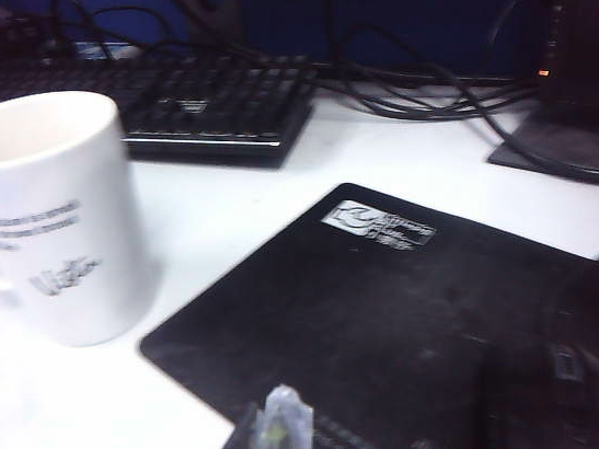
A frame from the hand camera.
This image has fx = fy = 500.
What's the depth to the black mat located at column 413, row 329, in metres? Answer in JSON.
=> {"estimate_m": 0.275}
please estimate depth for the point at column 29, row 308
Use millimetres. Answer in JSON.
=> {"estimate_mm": 269}
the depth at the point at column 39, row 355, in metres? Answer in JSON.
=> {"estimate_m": 0.282}
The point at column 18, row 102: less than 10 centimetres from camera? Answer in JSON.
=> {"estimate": false}
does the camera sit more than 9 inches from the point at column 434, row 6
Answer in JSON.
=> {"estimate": true}
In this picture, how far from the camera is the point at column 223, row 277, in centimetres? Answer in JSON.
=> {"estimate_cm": 32.1}
